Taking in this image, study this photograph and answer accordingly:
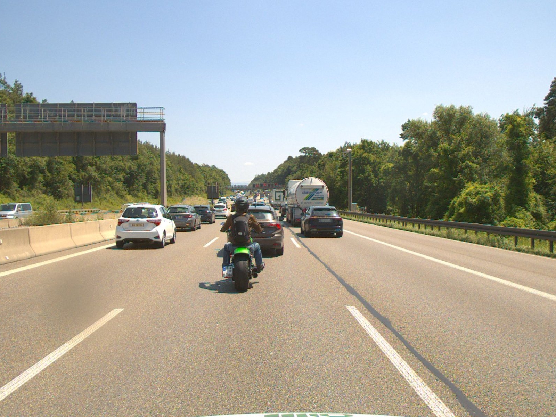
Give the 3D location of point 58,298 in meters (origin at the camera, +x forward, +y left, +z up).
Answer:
(9.24, 3.61, -1.40)

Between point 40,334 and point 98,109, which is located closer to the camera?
point 40,334

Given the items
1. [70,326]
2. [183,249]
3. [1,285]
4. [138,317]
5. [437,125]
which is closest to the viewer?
[70,326]

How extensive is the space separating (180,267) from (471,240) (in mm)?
15287

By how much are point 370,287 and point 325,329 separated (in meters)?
3.94

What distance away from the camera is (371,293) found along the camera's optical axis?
10.1 metres

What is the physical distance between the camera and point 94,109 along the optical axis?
44613 millimetres

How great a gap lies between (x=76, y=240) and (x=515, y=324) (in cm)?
1619

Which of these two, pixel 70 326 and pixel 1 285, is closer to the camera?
pixel 70 326

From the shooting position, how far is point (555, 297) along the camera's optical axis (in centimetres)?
965

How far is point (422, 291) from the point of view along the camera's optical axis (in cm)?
1012

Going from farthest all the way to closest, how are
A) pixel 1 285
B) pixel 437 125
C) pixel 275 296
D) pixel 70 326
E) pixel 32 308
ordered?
pixel 437 125 → pixel 1 285 → pixel 275 296 → pixel 32 308 → pixel 70 326

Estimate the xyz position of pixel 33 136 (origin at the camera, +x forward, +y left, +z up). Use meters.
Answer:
(44.58, 19.45, 5.43)

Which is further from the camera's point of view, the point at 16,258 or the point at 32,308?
the point at 16,258

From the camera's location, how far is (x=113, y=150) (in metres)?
44.8

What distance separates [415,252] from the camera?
18.6 meters

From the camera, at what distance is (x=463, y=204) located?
47504 mm

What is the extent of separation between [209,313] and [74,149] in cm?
4013

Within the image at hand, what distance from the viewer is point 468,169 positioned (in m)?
58.2

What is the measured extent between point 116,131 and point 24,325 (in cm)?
3821

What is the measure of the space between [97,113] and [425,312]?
41.1 metres

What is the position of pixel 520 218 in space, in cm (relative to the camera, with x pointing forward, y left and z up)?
(4302, -1863, -71)

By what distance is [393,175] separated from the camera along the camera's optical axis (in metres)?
73.3
